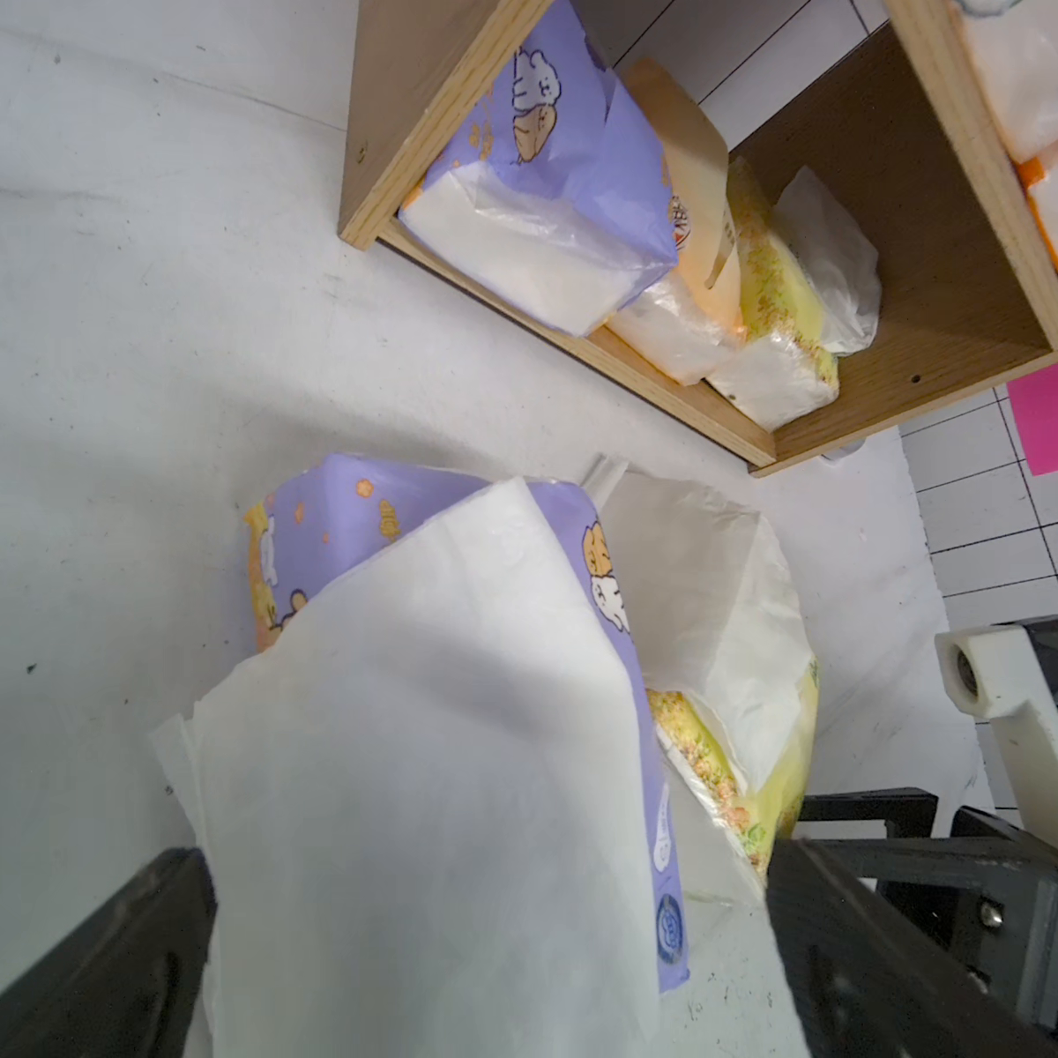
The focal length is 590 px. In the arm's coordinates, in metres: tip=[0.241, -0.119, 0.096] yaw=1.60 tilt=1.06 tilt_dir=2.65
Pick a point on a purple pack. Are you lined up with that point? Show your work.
Purple pack: at (331, 531)
Going straight down, the gripper lands at: (256, 839)
Offset right in the picture: about -0.014 m (measured in the arm's xy plane; from this camera angle, the point appears right of the landing spot)
Offset up in the picture: about 0.059 m
Picture right, in the arm's axes = (cos(yaw), sin(yaw)) = (cos(1.60), sin(1.60)) = (-0.029, 1.000)
Picture up, in the arm's axes = (-sin(yaw), cos(yaw)) = (-1.000, -0.029)
Move = offset right * picture right + offset up * picture up = -0.014 * (-0.029, 1.000) + 0.059 * (-1.000, -0.029) = (-0.059, -0.016) m
Goal = tip + move = (0.241, -0.119) + (-0.059, -0.016) = (0.182, -0.135) m
Length of the move = sqrt((-0.059)^2 + (-0.016)^2) = 0.061 m
Lined up (within 0.02 m)? 0.061 >= 0.02, so no
